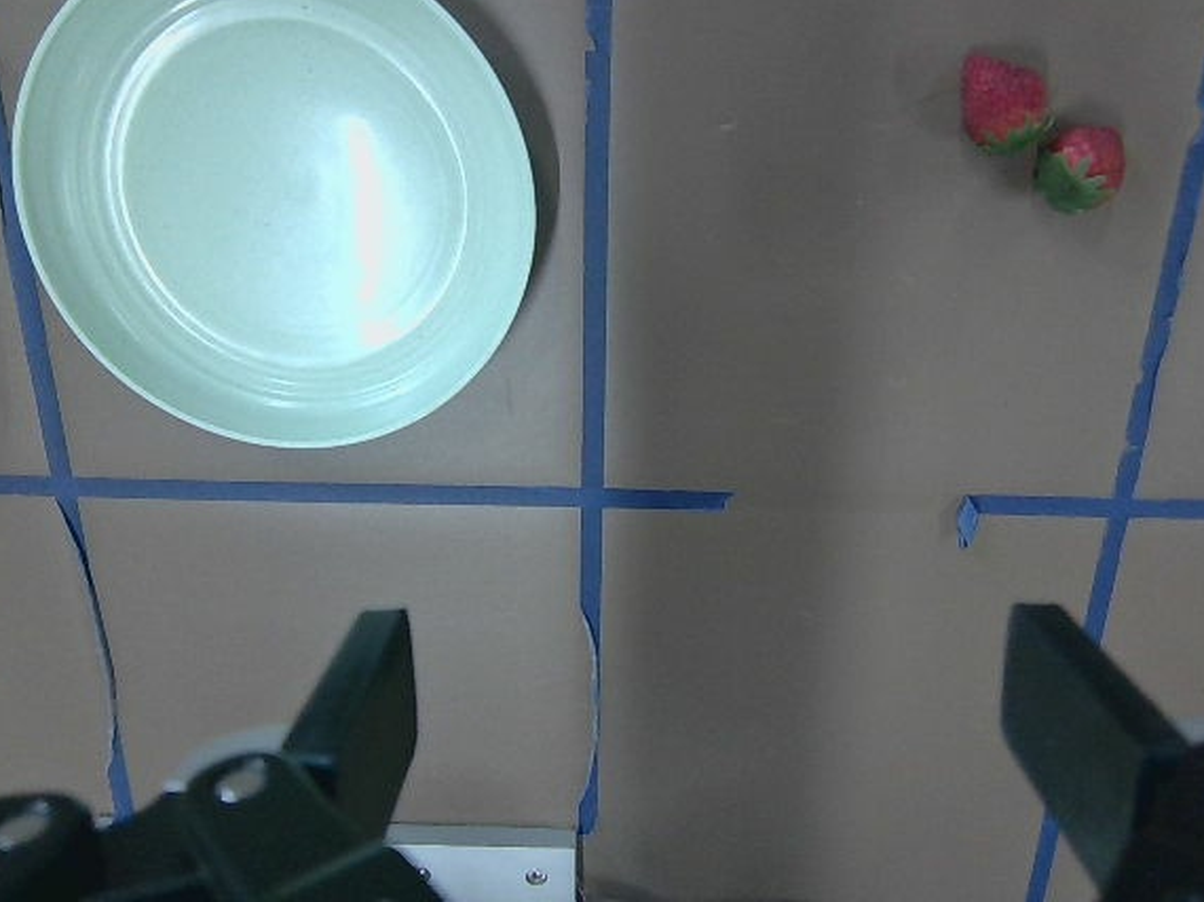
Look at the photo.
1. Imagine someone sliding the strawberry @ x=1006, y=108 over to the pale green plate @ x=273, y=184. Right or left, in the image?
Left.
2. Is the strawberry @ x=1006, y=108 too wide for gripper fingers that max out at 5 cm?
No.
